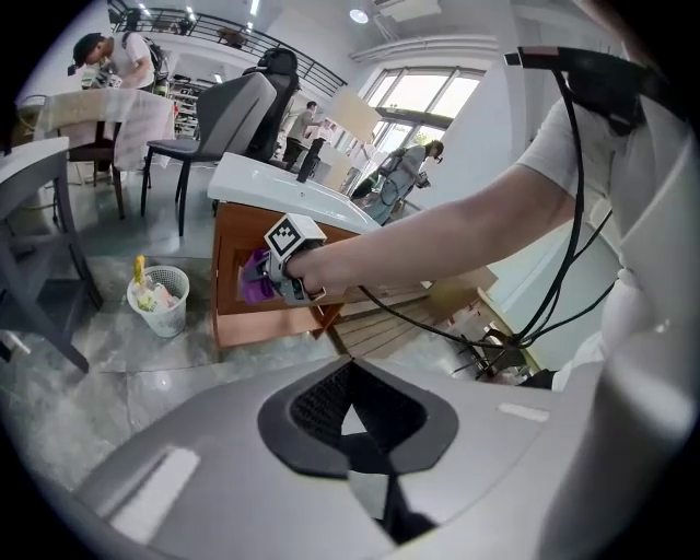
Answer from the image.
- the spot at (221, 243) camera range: 31.8 cm.
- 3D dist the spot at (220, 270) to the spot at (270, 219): 19.1 cm.
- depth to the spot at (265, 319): 84.2 cm.
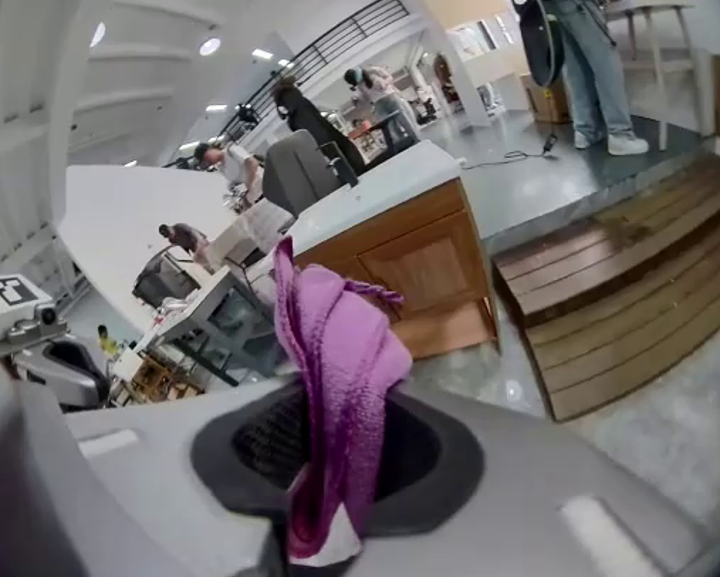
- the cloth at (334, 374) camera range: 9.2 cm.
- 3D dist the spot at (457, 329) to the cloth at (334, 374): 95.5 cm.
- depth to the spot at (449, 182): 42.7 cm.
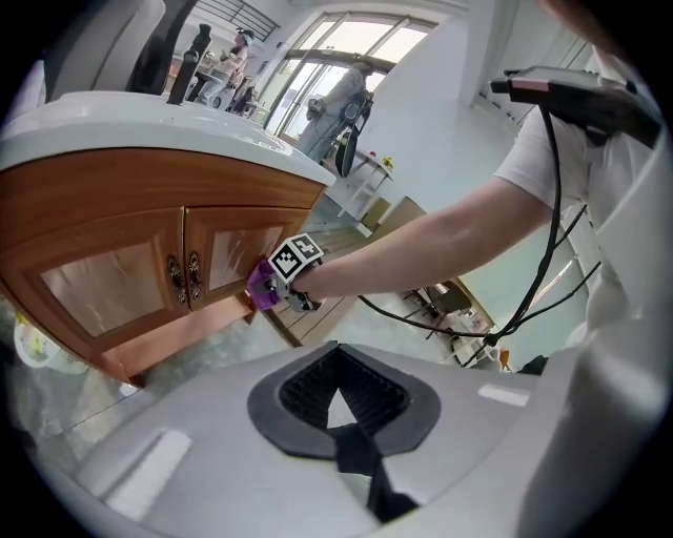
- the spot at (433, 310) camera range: 228.8 cm.
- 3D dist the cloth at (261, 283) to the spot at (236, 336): 59.0 cm.
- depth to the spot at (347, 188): 238.7 cm.
